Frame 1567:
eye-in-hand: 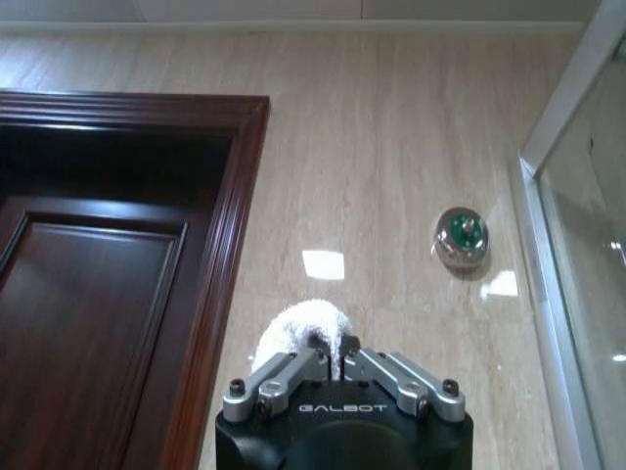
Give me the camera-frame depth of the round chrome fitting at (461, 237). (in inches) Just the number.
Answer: 20.4
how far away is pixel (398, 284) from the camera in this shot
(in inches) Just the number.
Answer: 20.9
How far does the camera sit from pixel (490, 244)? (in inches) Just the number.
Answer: 21.3
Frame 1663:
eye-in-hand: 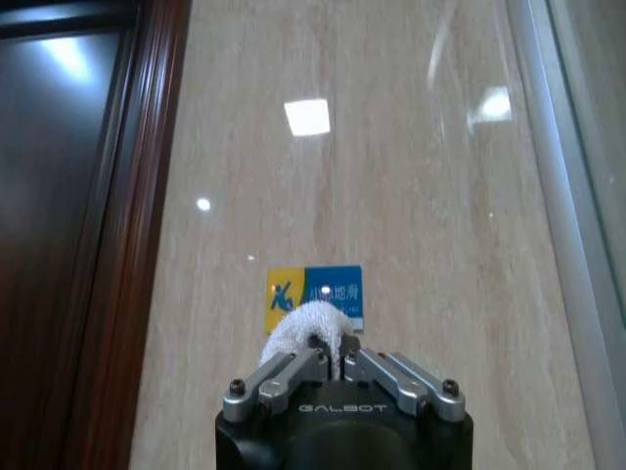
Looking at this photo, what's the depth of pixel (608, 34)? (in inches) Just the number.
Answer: 14.9
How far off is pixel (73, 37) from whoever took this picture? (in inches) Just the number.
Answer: 27.4
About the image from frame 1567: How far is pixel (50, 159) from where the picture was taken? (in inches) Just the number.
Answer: 30.7
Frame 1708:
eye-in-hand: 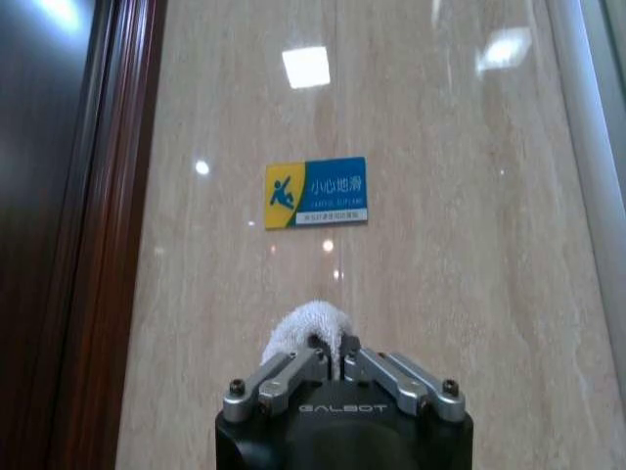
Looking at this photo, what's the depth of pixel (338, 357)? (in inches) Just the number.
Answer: 6.5
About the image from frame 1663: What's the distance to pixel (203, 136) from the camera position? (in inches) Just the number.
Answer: 18.2
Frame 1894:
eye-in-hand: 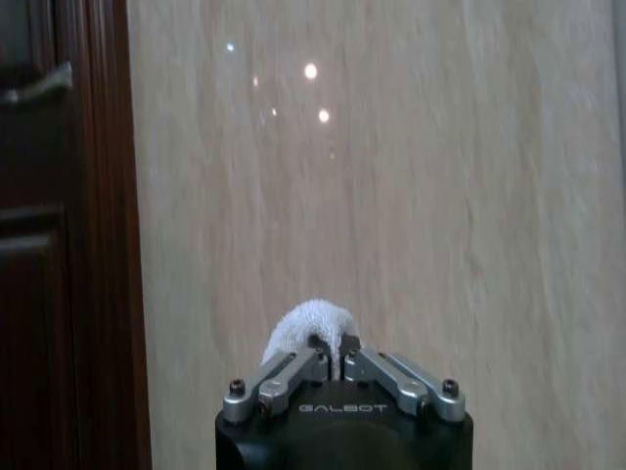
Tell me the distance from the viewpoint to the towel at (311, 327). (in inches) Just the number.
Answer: 6.9
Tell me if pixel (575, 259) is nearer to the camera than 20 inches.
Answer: Yes
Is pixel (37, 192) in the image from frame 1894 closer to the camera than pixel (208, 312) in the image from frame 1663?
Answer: No
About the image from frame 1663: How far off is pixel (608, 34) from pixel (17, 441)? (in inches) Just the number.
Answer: 36.3
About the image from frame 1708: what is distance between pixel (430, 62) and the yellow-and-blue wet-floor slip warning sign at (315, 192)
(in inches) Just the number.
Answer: 7.0
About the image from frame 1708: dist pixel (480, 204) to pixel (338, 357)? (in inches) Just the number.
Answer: 9.1
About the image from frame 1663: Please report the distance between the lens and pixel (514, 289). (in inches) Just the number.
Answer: 13.5
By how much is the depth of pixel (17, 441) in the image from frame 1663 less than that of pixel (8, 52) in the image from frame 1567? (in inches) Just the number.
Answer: 15.6
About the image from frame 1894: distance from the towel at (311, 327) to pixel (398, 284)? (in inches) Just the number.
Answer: 5.8
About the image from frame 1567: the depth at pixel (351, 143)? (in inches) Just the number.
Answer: 25.4
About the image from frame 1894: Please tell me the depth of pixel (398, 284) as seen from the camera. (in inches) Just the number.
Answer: 11.8
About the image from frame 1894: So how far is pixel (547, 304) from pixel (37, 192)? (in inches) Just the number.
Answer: 26.4
